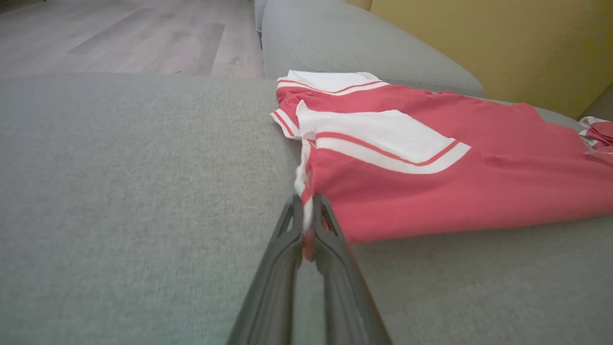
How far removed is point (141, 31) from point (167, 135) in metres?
1.862

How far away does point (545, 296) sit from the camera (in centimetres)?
13.9

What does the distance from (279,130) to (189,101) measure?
0.335ft

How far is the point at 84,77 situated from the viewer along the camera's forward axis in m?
0.254

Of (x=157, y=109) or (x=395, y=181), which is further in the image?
(x=157, y=109)

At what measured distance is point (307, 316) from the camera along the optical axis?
0.369ft

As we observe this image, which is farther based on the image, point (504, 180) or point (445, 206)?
point (504, 180)

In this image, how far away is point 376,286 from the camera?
12.7cm

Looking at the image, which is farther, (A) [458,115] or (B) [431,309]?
(A) [458,115]

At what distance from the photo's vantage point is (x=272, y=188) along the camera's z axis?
0.162m

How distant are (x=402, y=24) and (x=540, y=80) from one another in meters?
0.686

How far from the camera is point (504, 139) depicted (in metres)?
0.247

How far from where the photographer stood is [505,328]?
0.404 feet

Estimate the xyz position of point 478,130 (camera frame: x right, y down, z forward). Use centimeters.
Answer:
(19.3, -5.9, 25.7)

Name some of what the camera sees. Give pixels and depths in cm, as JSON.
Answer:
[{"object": "pale wooden floor", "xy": [119, 38], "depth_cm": 134.5}]

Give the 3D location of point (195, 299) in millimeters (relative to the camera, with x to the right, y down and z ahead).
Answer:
(-53, 56, 109)

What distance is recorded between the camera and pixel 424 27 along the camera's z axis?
91.1 centimetres

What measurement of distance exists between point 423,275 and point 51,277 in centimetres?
19.5
